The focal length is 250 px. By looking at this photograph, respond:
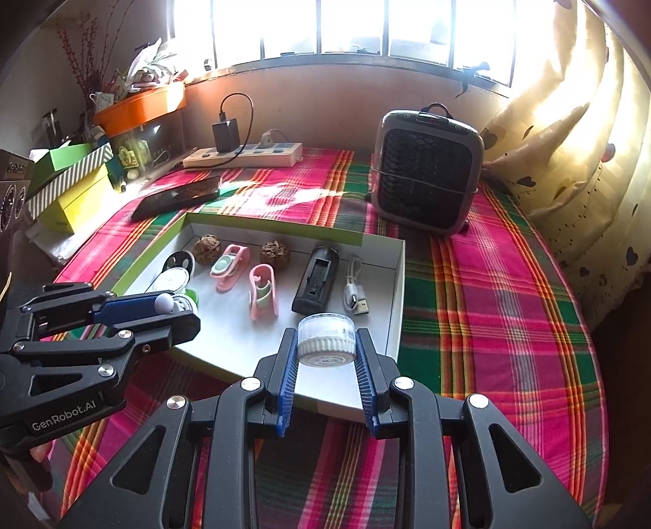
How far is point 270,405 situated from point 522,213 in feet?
1.59

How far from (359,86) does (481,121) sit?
26.2 centimetres

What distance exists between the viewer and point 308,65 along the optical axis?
39.9 cm

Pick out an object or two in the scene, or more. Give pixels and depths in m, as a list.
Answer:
- plaid cloth (509, 305): 0.199 m
- small white ribbed-lid jar (326, 340): 0.102 m
- heater (427, 175): 0.225 m

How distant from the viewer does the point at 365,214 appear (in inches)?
11.80

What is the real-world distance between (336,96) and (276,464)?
589 millimetres

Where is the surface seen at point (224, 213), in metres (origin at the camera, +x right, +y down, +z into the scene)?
(-0.132, -0.079, 0.308)

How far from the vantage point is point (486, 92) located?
1.053 ft

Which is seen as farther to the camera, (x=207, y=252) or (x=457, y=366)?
(x=207, y=252)

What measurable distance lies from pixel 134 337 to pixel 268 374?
0.07 meters

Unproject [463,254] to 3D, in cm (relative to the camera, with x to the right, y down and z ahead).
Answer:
(15.8, -2.1, 25.1)

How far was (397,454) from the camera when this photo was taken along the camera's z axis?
121 mm

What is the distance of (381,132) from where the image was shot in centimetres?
22.7

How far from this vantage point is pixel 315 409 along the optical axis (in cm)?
12.9

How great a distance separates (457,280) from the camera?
0.22 m

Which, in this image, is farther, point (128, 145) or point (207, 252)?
point (128, 145)

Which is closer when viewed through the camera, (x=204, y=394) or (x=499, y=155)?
(x=204, y=394)

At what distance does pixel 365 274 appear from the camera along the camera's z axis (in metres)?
0.23
